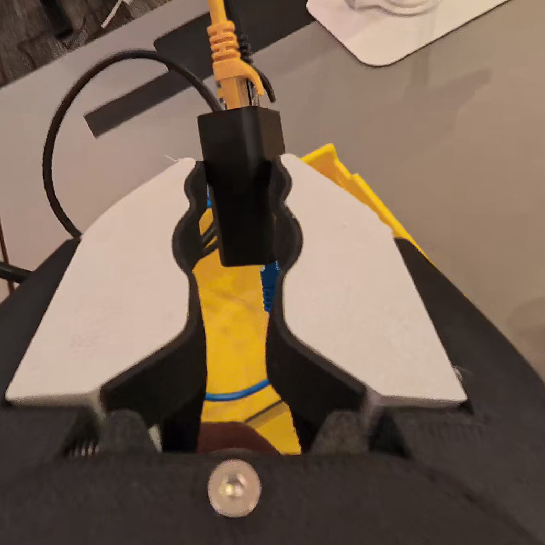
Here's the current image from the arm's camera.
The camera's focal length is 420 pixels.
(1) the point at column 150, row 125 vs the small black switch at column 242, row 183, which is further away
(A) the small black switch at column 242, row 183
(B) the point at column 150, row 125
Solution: B
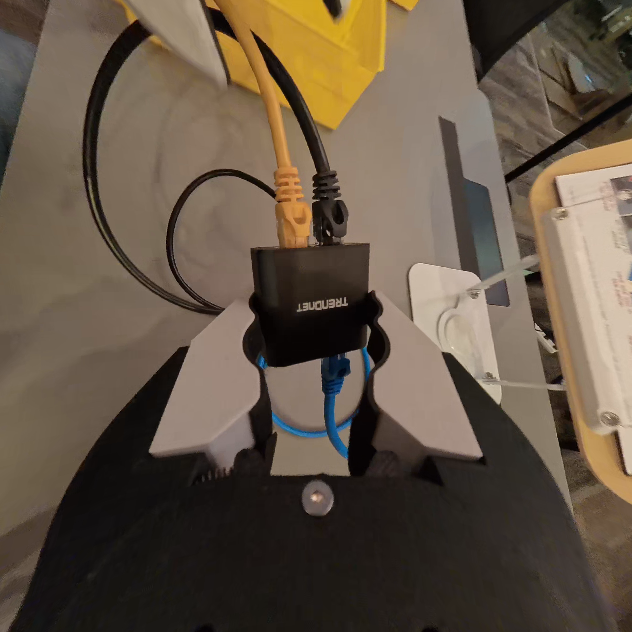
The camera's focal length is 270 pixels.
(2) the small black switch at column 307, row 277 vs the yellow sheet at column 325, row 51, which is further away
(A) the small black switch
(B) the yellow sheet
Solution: B
